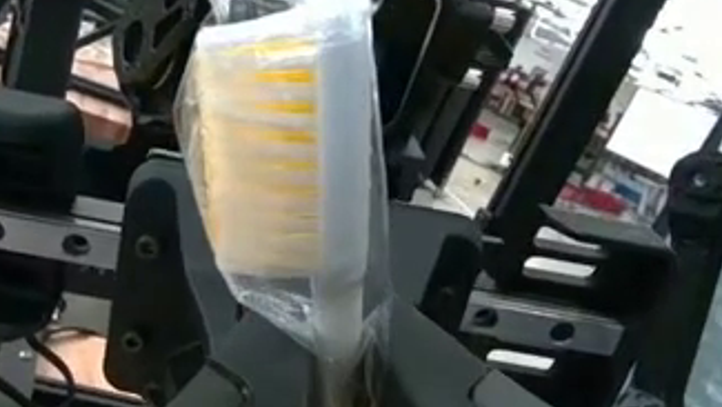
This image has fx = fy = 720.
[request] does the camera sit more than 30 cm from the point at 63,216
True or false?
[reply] False
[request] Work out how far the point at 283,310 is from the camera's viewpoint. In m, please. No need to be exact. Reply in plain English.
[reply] The point at 283,310 lies at roughly 0.08 m from the camera.
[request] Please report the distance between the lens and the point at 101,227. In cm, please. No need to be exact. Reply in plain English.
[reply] The camera is separated from the point at 101,227 by 17 cm.
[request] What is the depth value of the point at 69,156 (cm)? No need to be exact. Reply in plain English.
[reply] The point at 69,156 has a depth from the camera of 17 cm.
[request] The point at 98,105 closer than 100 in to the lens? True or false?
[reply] True
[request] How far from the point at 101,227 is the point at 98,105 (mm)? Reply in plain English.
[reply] The distance separating the point at 98,105 and the point at 101,227 is roughly 1423 mm.
